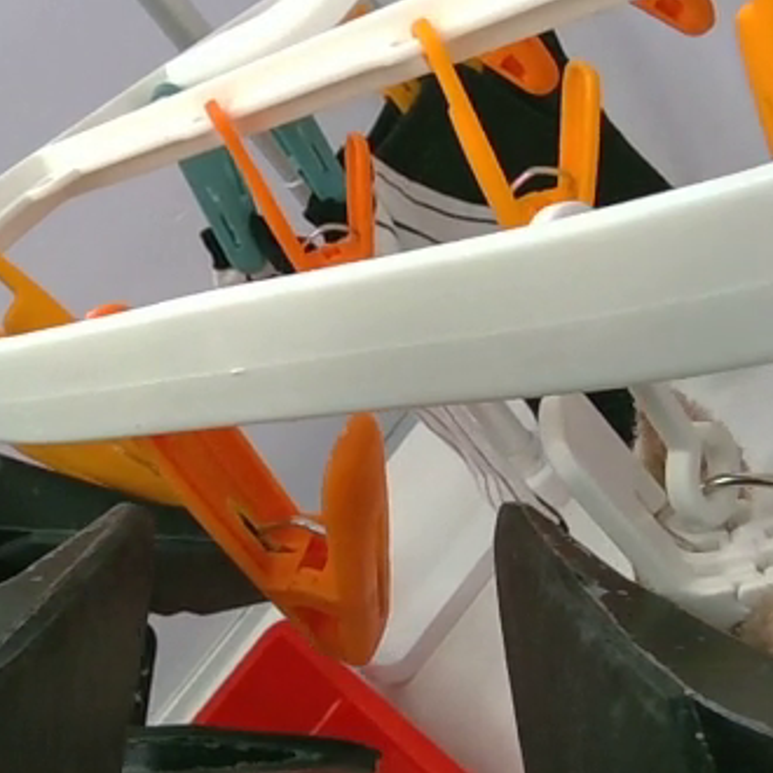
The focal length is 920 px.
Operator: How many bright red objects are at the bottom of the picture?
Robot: There is one bright red object at the bottom.
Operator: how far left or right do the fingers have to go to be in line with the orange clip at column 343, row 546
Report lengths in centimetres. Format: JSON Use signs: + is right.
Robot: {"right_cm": 0.3}
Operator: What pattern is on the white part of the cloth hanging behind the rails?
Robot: Thin dark lines
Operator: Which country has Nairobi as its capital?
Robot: Nairobi is the capital of Kenya.
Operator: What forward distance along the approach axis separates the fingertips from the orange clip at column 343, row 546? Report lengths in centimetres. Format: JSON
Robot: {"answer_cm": 0.8}
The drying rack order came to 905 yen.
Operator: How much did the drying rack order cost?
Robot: The drying rack order cost 905 yen.
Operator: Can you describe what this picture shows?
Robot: A gripper's dark jaws are close to a white plastic hanging rack with colourful clips on it, with some cloth and a red object behind.
